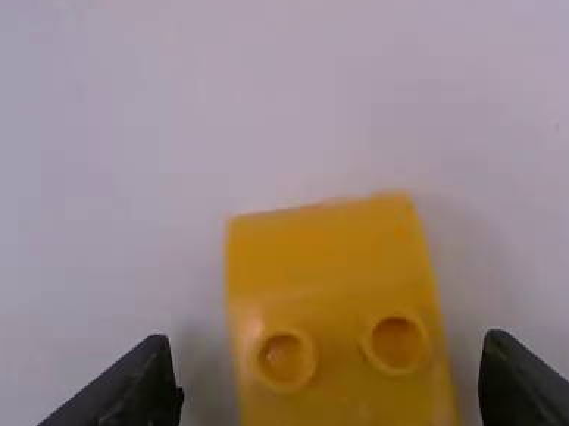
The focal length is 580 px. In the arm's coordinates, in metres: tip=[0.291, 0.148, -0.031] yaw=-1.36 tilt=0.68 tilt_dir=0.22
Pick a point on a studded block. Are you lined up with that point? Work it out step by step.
Studded block: at (337, 259)
Spot straight below the gripper: (329, 367)
Offset right in the picture ≈ 0.002 m
Offset up in the picture ≈ 0.017 m
Picture right, in the arm's axes = (cos(yaw), sin(yaw)) = (cos(-1.36), sin(-1.36)) = (0.209, -0.978)
Picture up, in the arm's axes = (-sin(yaw), cos(yaw)) = (0.978, 0.209)
Move = offset right * picture right + offset up * picture up = 0.002 * (0.209, -0.978) + 0.017 * (0.978, 0.209) = (0.017, 0.002) m
Target = tip + move = (0.291, 0.148) + (0.017, 0.002) = (0.308, 0.150) m
Length of the move = sqrt(0.017^2 + 0.002^2) = 0.017 m
Lined up (within 0.02 m)? 0.017 < 0.02, so yes
